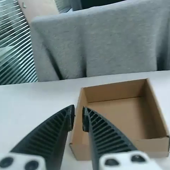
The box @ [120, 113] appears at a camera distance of 350 mm.
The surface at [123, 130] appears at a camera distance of 314 mm.
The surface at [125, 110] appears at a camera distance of 353 mm.
